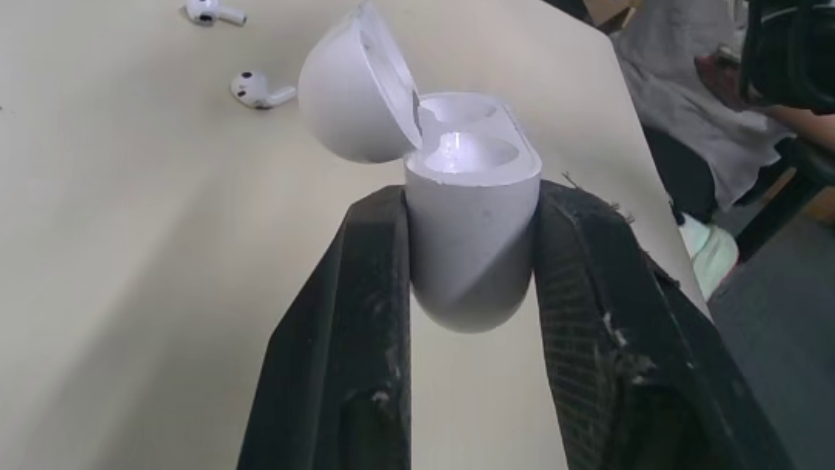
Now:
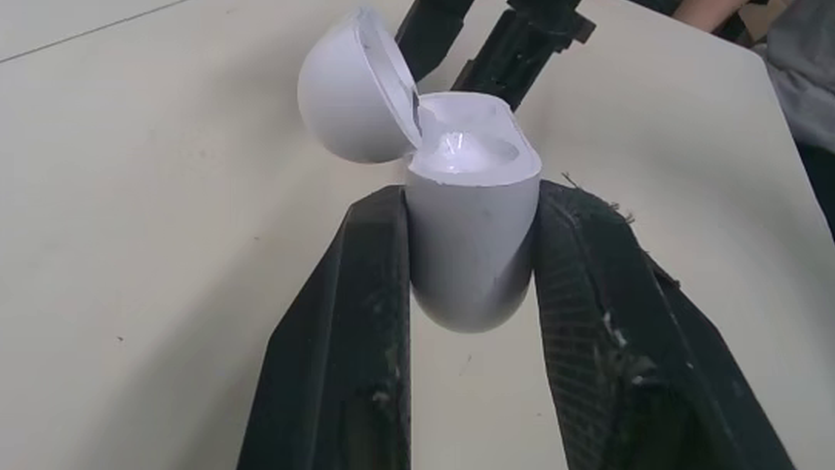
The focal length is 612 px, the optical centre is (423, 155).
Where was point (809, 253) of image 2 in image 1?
[653, 230]
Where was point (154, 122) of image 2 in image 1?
out of view
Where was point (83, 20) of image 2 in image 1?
out of view
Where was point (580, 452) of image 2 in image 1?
on the gripper
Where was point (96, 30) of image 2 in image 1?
out of view
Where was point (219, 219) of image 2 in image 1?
[17, 186]
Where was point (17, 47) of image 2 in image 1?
out of view
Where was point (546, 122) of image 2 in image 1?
hidden
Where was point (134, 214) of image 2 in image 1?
out of view
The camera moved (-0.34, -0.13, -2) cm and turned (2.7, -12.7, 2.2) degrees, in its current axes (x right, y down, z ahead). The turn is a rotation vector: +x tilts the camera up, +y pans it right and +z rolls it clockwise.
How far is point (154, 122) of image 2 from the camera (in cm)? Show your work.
Match in image 1: out of view, so can't triangulate
Depth by eye ≈ 24.9 cm
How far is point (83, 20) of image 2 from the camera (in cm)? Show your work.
Match in image 1: out of view, so can't triangulate
Depth by eye ≈ 29.7 cm
